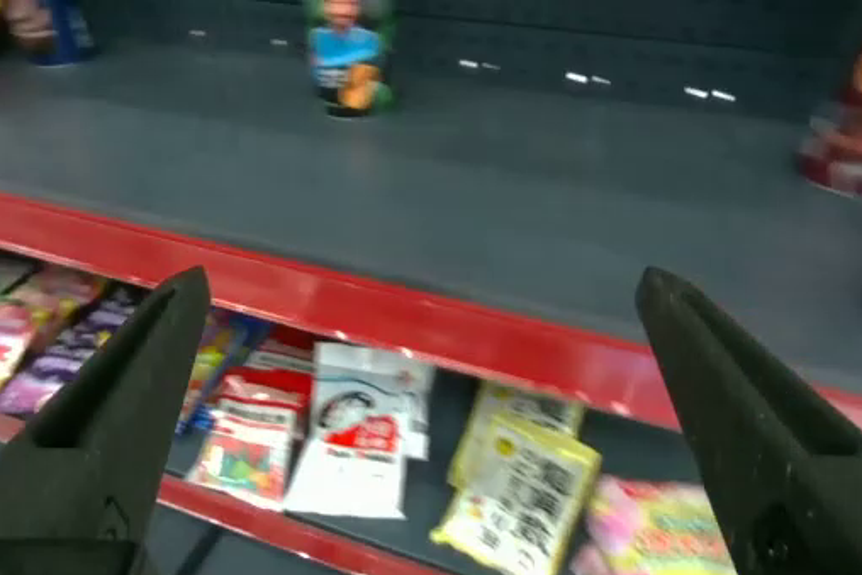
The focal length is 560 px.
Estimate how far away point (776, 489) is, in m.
0.079
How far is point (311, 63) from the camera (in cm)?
57.8
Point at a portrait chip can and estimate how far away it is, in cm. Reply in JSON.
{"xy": [350, 24], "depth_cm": 41.3}
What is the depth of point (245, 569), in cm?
100.8
